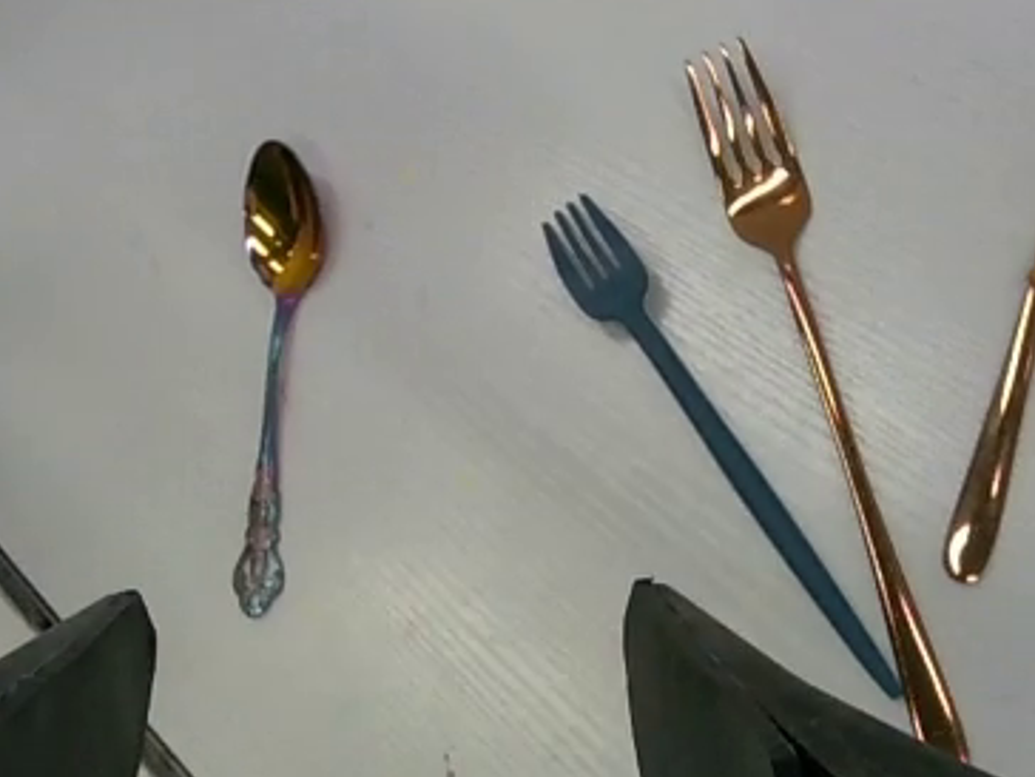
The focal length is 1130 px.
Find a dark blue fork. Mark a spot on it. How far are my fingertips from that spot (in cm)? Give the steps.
Where the fingertips would meet: pixel (386, 612), depth ≈ 14.9 cm
Dark blue fork: pixel (601, 266), depth ≈ 33.9 cm
Forward = object depth − fingertip depth = 33.9 − 14.9 = 19.0 cm
Right of the fingertips ≈ 5.8 cm
Down from the fingertips ≈ -8.0 cm
Total distance = √(forward² + right² + down²) = √(19.0² + 5.8² + (-8.0)²) = 21.4 cm
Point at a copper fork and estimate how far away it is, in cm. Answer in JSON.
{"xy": [746, 138], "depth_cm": 33.1}
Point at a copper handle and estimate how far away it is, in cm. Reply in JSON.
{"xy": [973, 530], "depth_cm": 28.9}
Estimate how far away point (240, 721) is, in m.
0.384
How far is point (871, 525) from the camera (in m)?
0.300
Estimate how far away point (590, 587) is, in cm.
33.5
